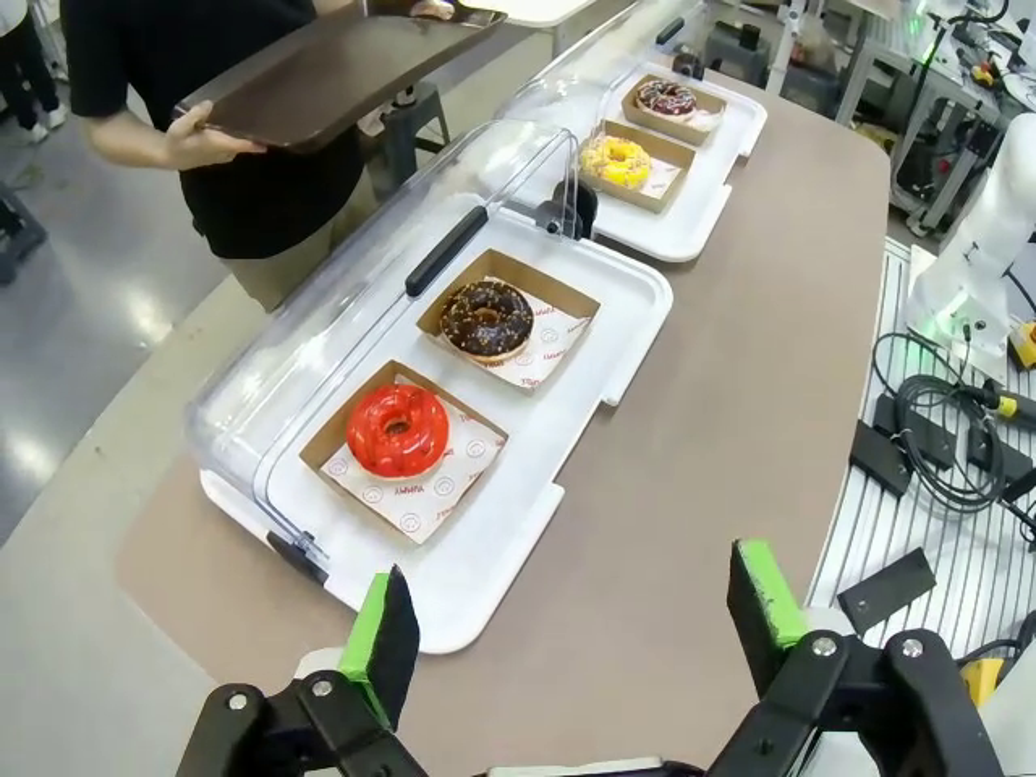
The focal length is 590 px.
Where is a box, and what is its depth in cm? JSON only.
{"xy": [709, 104], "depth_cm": 83.6}
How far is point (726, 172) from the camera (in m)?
0.737
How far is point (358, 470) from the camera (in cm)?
51.6
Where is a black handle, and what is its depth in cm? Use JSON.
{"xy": [437, 259], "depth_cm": 39.6}
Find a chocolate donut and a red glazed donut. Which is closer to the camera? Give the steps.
Chocolate donut: at (488, 316), depth ≈ 58.4 cm
Red glazed donut: at (397, 429), depth ≈ 52.0 cm
Depths: 52.0 < 58.4
Answer: red glazed donut
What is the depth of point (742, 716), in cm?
42.3
